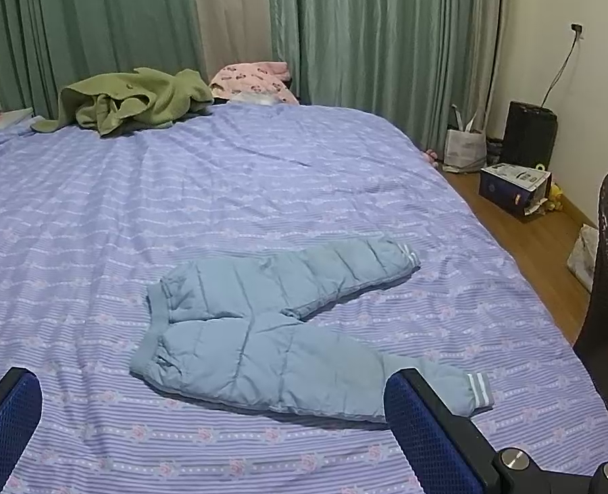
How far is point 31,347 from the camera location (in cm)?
55.8

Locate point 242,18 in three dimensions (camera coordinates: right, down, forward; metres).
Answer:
(-0.296, -1.312, 2.124)

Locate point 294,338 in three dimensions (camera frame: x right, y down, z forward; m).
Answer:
(-0.011, 0.134, 0.606)

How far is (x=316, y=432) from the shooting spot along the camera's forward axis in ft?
1.662

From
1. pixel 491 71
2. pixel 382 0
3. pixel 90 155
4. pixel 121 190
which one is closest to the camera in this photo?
pixel 121 190

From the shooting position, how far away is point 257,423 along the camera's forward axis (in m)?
0.508

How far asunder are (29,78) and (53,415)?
2.388 metres

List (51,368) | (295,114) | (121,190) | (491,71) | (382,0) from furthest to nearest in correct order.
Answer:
(491,71), (382,0), (295,114), (121,190), (51,368)

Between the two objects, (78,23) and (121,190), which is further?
(78,23)

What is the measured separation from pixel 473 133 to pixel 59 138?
7.913ft

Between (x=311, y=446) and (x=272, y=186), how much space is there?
706 mm

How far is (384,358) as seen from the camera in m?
0.600

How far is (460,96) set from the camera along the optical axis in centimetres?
257.7

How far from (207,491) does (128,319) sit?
0.326m

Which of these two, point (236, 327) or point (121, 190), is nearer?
point (236, 327)

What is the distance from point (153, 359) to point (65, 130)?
1.384 meters

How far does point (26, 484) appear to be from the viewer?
1.246ft

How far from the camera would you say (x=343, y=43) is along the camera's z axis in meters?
2.232

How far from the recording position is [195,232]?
2.798ft

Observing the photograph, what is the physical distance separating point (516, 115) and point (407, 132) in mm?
763

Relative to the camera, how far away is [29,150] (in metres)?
1.270

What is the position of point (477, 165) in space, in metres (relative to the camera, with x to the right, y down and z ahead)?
(1.189, -0.533, 2.611)

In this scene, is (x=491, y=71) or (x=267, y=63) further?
(x=491, y=71)
